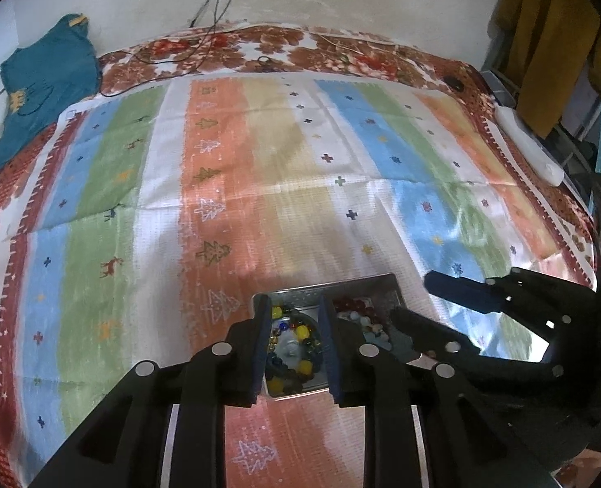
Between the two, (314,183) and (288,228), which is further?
(314,183)

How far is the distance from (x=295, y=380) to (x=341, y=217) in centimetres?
21.7

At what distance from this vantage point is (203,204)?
1.050ft

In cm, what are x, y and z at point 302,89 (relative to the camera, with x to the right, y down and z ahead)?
(0.8, -36.5, 52.2)

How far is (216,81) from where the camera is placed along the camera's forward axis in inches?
19.44

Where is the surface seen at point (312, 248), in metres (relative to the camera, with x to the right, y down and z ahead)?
(0.015, 0.005, 0.313)

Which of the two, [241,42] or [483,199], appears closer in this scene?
[483,199]

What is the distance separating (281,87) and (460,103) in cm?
66.2

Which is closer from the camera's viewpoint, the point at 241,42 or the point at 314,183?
the point at 314,183

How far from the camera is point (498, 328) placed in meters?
0.28

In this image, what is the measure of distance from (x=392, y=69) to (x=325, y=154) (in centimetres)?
60.3

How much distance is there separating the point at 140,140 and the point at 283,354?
0.42 metres

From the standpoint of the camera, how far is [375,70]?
66.5 cm

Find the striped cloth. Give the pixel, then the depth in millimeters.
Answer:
(273, 183), 352 millimeters

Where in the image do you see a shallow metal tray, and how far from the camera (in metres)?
[302, 294], 0.232 metres

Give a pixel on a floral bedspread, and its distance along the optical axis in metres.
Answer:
(207,51), 0.569 metres

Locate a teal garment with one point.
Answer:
[46,84]

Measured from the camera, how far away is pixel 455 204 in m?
0.40

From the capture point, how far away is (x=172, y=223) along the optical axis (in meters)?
0.30

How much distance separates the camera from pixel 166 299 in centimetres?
24.3

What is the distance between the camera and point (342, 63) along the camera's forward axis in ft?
2.12
